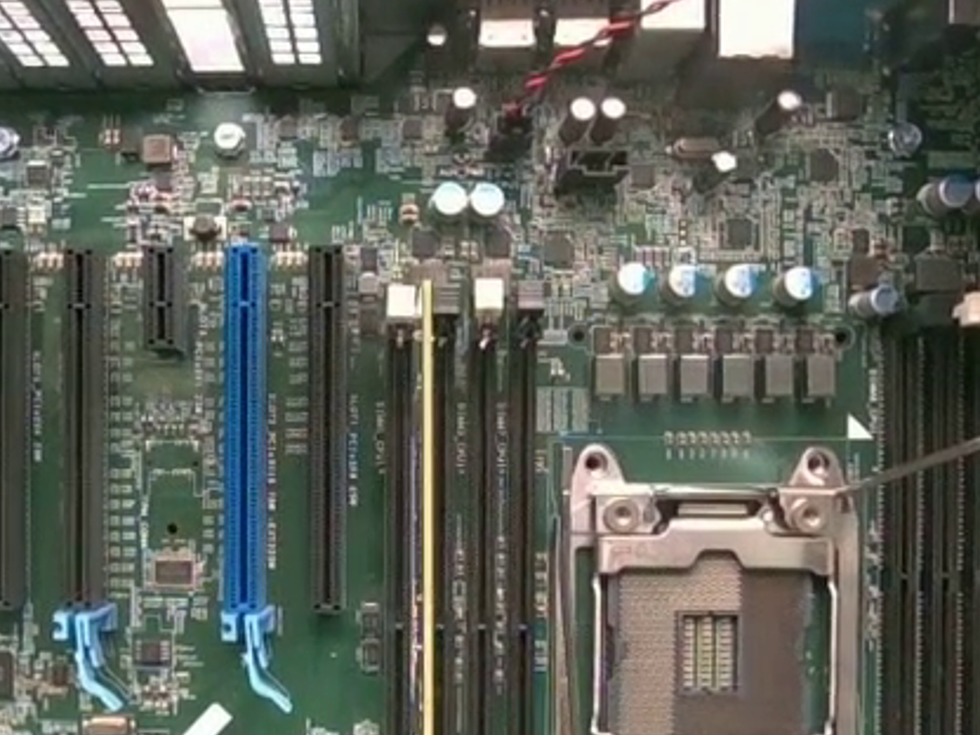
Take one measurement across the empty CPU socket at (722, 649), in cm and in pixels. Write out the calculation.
True size ≈ 7.6 cm
Opposite edges: (555, 648), (856, 651)
Apparent size = √((856 − 555)² + (651 − 648)²) = 301 px
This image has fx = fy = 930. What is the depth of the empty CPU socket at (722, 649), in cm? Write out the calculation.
Distance from the camera = focal length × true size / apparent size = 930 × 7.6 / 301 = 23.5 cm
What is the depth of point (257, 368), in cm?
22.9
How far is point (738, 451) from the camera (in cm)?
23.4
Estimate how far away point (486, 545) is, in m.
0.234
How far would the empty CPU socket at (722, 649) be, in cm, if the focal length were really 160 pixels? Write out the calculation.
Distance from the camera = focal length × true size / apparent size = 160 × 7.6 / 301 = 4.0 cm
